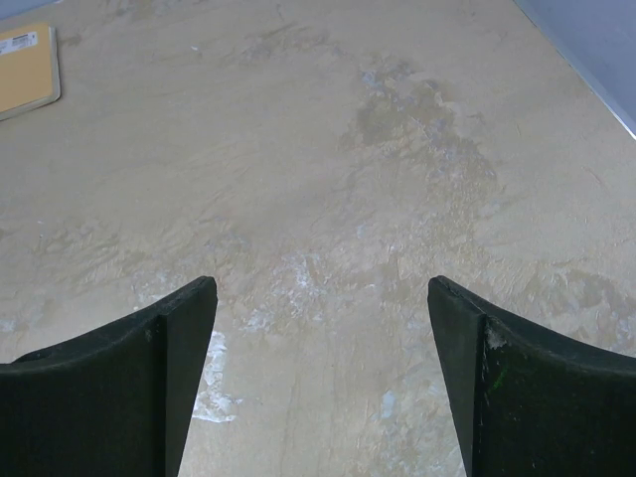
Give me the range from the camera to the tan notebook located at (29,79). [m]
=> Around 0.364 meters.
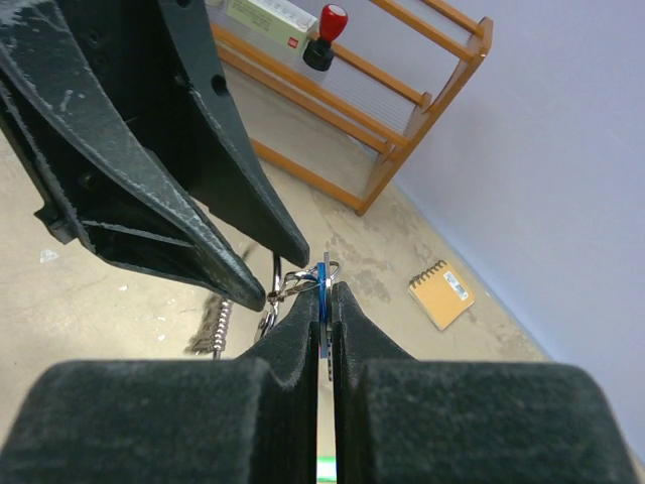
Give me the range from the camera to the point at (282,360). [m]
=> Around 0.076 meters.
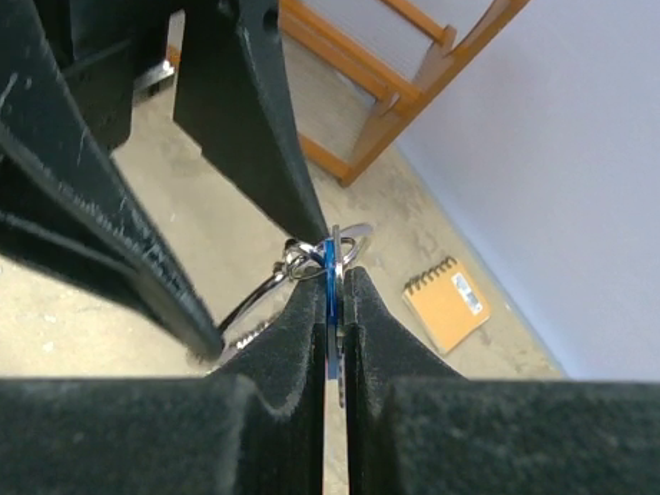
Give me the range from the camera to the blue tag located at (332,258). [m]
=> Around 0.138 meters.
